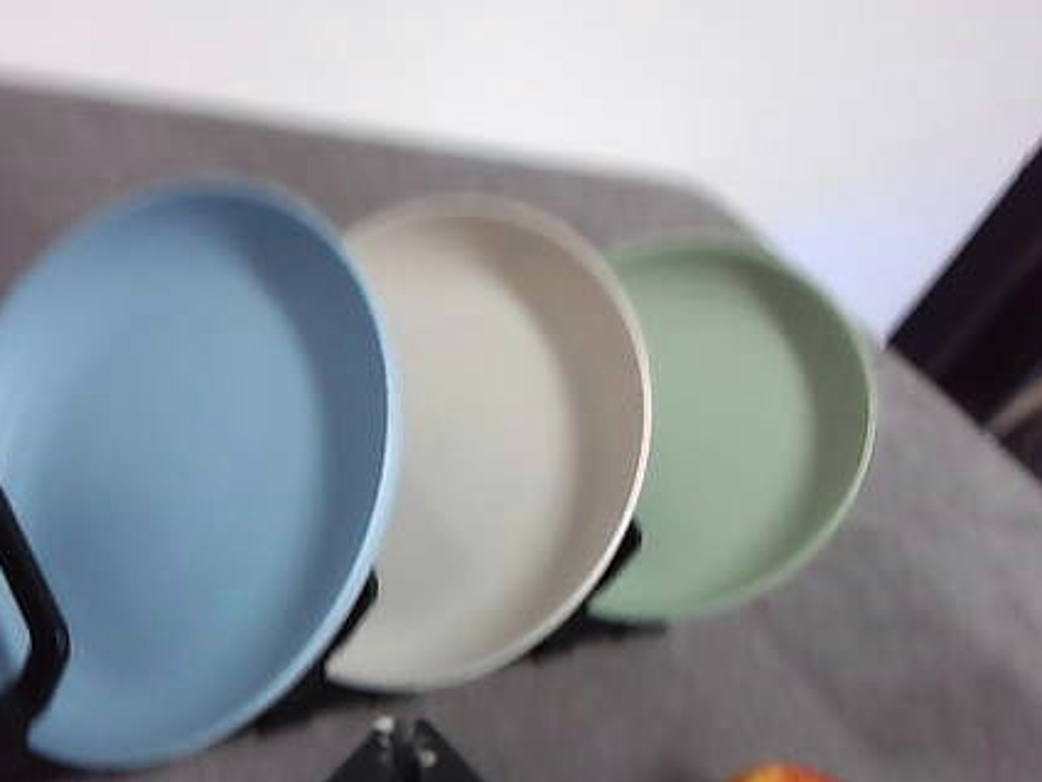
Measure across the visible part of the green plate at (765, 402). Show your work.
Physical size ≈ 18.3 cm
Edge pixels: (727, 607), (747, 244)
Apparent size = √((747 - 727)² + (607 - 244)²) = 364 px
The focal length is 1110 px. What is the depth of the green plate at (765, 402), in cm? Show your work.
Depth = focal length · physical size / apparent size = 1110 · 18.3 / 364 = 55.8 cm
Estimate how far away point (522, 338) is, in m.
0.451
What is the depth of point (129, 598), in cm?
39.1
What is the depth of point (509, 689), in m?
0.514
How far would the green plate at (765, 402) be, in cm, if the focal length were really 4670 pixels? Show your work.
Depth = focal length · physical size / apparent size = 4670 · 18.3 / 364 = 234.8 cm
